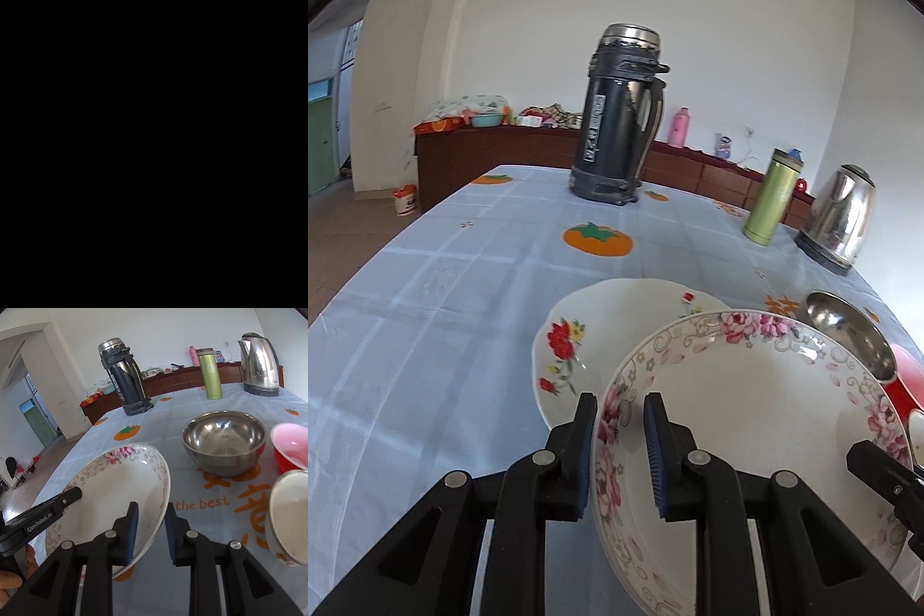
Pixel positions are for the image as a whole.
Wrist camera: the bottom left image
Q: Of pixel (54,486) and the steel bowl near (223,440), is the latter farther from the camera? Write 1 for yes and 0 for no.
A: 0
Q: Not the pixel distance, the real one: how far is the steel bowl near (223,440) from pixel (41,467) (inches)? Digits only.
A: 175.7
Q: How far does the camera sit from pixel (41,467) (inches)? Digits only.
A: 126.7
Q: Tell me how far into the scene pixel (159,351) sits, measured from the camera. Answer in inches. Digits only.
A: 75.5
